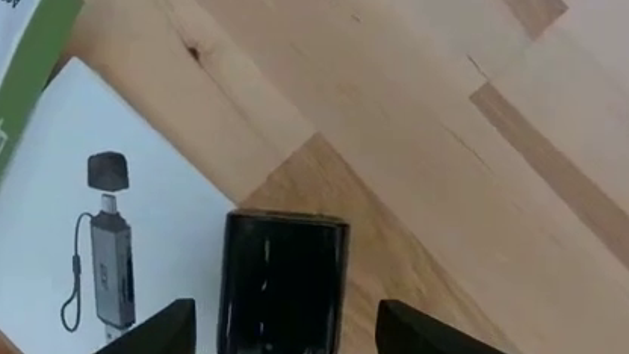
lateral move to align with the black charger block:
Left 0.1 cm.
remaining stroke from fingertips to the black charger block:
1.3 cm.
